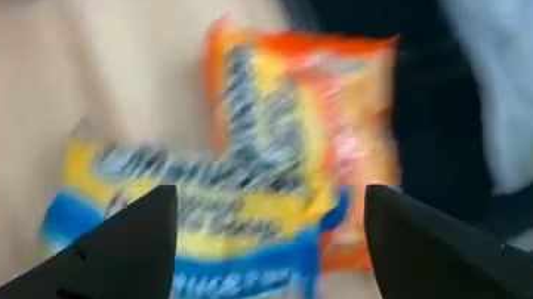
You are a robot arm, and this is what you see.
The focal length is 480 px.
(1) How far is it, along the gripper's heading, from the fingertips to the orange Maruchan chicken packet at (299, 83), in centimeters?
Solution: 14.9 centimeters.
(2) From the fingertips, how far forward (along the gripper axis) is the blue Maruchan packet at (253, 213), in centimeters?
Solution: 9.0 centimeters.
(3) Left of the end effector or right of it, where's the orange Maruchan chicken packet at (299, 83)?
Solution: Right.
